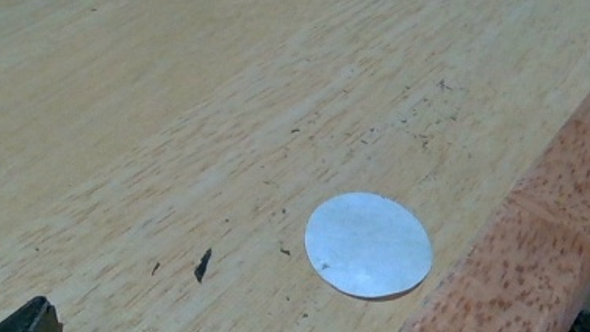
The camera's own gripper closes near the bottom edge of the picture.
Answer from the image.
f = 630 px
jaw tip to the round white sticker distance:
0.025 metres.
